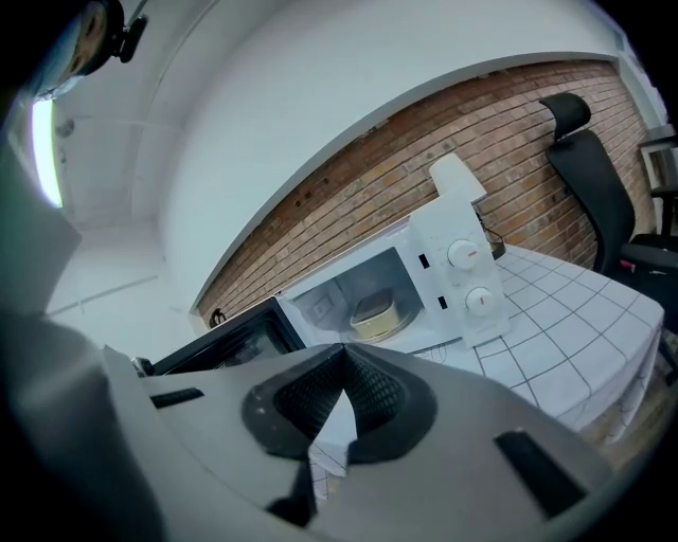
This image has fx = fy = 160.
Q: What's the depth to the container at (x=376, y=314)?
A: 33.6cm
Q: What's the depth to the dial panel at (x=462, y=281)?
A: 19.2cm
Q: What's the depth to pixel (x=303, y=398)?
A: 6.4cm
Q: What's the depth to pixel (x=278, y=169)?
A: 63.9cm
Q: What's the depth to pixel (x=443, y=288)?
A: 22.0cm
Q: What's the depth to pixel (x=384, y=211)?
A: 65.5cm
